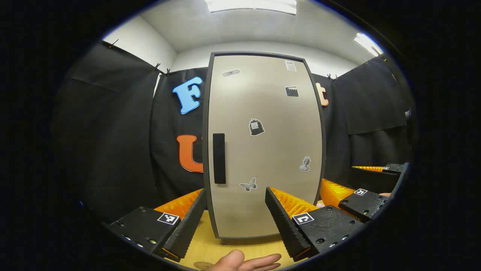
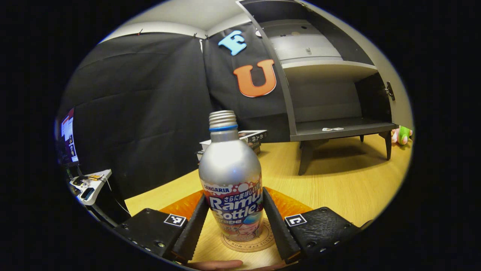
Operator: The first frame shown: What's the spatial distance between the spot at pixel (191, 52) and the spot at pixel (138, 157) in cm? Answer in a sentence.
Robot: The vector from the spot at pixel (191, 52) to the spot at pixel (138, 157) has a length of 170.9 cm.
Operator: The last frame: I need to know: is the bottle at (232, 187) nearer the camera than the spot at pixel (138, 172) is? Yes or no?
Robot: Yes.
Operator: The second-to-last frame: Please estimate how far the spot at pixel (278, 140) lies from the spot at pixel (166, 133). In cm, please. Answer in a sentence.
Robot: The 3D distance between the spot at pixel (278, 140) and the spot at pixel (166, 133) comes to 80.9 cm.
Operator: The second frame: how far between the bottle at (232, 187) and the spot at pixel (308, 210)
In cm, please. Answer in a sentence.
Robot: The bottle at (232, 187) and the spot at pixel (308, 210) sit about 7.5 cm from each other.
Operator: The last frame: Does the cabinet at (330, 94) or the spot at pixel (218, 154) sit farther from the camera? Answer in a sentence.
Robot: Of the cabinet at (330, 94) and the spot at pixel (218, 154), the one sitting further away is the cabinet at (330, 94).
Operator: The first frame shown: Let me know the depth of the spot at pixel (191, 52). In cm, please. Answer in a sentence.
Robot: From the lens, the spot at pixel (191, 52) is about 125.7 cm away.
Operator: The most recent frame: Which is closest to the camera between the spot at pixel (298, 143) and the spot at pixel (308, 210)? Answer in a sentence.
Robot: When the spot at pixel (298, 143) and the spot at pixel (308, 210) are compared by distance to the camera, the closer is the spot at pixel (308, 210).
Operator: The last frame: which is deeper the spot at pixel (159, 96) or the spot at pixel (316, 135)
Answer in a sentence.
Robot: Checking the spot at pixel (159, 96) against the spot at pixel (316, 135), the farther from the camera turns out to be the spot at pixel (159, 96).
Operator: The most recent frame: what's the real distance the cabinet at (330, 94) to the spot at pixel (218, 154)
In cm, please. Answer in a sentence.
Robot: The vector from the cabinet at (330, 94) to the spot at pixel (218, 154) has a length of 52.2 cm.
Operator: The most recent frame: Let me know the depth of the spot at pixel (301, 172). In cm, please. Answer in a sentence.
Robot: The camera sees the spot at pixel (301, 172) at a depth of 30.9 cm.
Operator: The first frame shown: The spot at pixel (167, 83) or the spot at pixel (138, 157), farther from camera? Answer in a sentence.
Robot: Comparing the spot at pixel (167, 83) with the spot at pixel (138, 157), the object at greater depth is the spot at pixel (167, 83).
